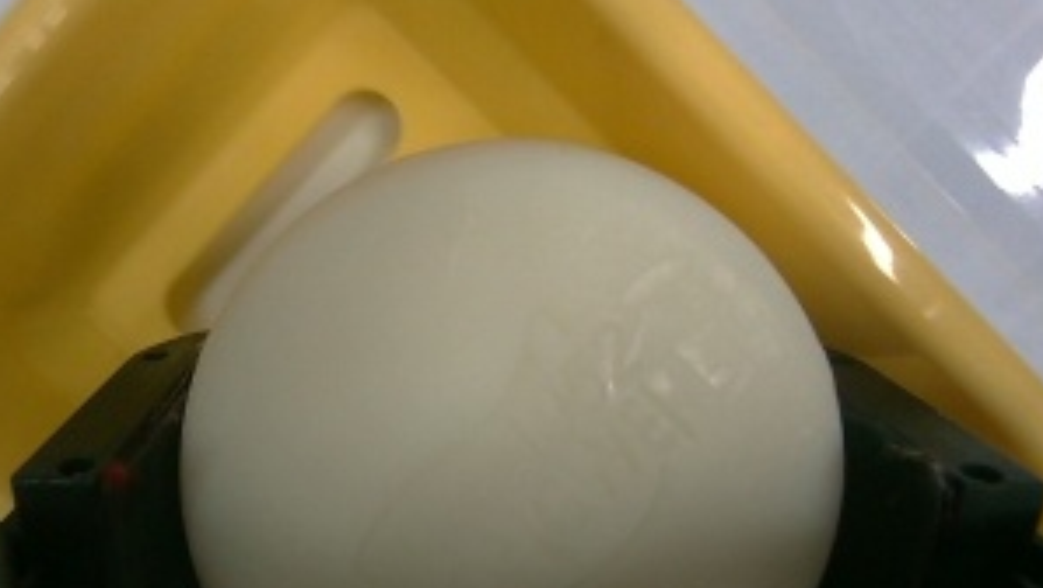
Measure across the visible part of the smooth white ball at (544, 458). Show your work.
Physical size ≈ 6.5 cm
Endpoints: (183, 458), (838, 458)
Size in the image = 838 - 183 = 655 px
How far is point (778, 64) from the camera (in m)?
0.11
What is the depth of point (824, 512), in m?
0.07
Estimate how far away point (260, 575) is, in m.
0.07
